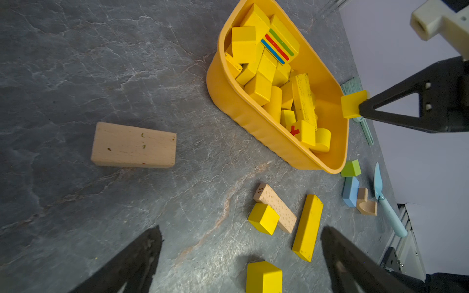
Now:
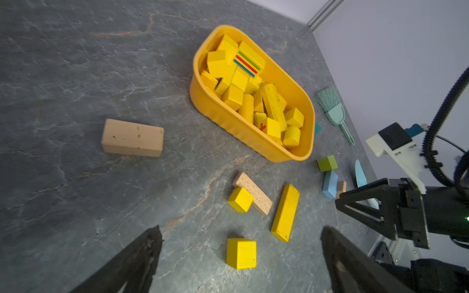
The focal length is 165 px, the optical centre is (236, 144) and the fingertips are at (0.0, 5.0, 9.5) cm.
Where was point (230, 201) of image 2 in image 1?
[253, 221]
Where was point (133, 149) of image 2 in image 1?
[135, 164]
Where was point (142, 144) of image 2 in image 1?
[148, 157]
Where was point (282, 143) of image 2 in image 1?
[310, 147]
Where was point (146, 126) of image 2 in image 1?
[154, 132]
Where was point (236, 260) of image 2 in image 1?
[261, 291]
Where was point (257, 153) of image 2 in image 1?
[281, 158]
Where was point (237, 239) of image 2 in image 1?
[259, 263]
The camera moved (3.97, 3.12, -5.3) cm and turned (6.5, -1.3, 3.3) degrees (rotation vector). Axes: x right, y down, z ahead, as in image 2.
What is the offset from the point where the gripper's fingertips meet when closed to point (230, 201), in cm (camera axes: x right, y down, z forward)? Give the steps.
Match in image 1: (253, 221)
Lens distortion: small
Without the rotation = (253, 221) rotated by (-6.5, 1.3, -3.3) degrees = (263, 244)
Parallax in y = 244 - 201 = 43 px
Pixels from centre = 244 - 144 = 100 px
Depth = (focal length * move down - pixels from centre * move ahead) / parallax = (165 * 3.12 - 100 * (-5.3)) / 43 = (514.8 - (-530)) / 43 = 1044.8 / 43 = 24.3 cm
Right of the camera: about -0.8 cm
Down from the camera: about 7.8 cm
Offset = (right, down, depth) - fingertips = (-0.8, 7.8, 24.3) - (0.0, 5.0, 9.5) = (-0.8, 2.8, 14.8) cm
If I closed now, would that point be between the fingertips? no
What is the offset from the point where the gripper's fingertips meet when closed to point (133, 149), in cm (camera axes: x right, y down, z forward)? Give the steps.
Match in image 1: (135, 164)
Lens distortion: small
Without the rotation = (135, 164) rotated by (-6.5, 1.3, -3.3) degrees = (140, 189)
Parallax in y = 189 - 149 = 40 px
Pixels from centre = 189 - 144 = 45 px
Depth = (focal length * move down - pixels from centre * move ahead) / parallax = (165 * 3.12 - 45 * (-5.3)) / 40 = (514.8 - (-238.5)) / 40 = 753.3 / 40 = 18.8 cm
Right of the camera = (x - centre x) * depth / focal length = (133 - 236) * 18.8 / 165 = -11.7 cm
Down from the camera = (y - centre y) * depth / focal length = (149 - 144) * 18.8 / 165 = 0.6 cm
Offset = (right, down, depth) - fingertips = (-11.7, 0.6, 18.8) - (0.0, 5.0, 9.5) = (-11.7, -4.4, 9.3) cm
If I closed now, would that point be between the fingertips? no
